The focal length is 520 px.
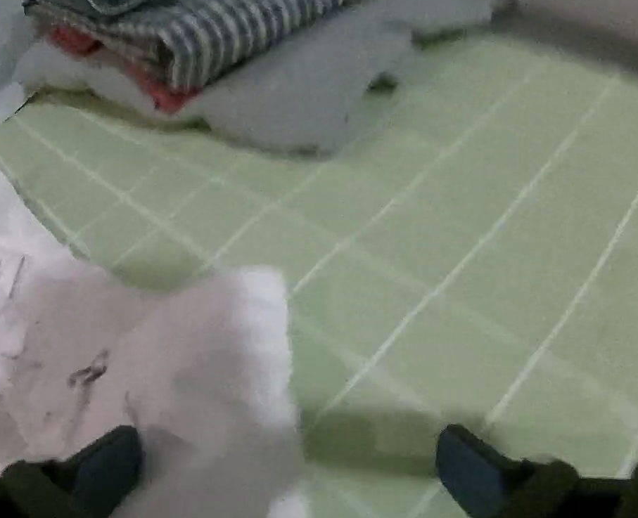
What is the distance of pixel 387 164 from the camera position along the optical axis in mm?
262

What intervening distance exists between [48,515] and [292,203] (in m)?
0.206

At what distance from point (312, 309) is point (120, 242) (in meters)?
0.126

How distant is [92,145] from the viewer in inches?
13.69

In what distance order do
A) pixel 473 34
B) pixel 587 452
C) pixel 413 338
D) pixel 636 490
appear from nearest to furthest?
1. pixel 636 490
2. pixel 587 452
3. pixel 413 338
4. pixel 473 34

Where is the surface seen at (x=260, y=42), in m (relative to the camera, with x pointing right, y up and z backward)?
(-0.029, 0.114, -0.256)

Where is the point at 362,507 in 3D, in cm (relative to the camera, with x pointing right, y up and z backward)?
(1.5, -7.9, -15.3)

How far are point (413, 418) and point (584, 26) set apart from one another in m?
0.308

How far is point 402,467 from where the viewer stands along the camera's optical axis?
0.160 meters

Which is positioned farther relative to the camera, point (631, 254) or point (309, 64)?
point (309, 64)

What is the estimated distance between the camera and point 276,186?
26.7cm

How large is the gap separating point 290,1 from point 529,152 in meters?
0.145

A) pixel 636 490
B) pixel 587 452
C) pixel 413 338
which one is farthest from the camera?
pixel 413 338

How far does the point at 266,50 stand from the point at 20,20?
0.297 m

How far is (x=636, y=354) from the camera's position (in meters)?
0.166

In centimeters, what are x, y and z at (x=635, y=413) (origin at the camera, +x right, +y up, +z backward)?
(11.1, -5.1, -15.1)

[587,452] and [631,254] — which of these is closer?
[587,452]

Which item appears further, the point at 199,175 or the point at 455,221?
the point at 199,175

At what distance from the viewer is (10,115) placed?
0.427 meters

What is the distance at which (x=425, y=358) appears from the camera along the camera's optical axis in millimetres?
185

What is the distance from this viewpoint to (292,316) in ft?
0.689

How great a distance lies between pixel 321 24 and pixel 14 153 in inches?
11.00

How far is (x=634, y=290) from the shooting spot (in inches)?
7.23
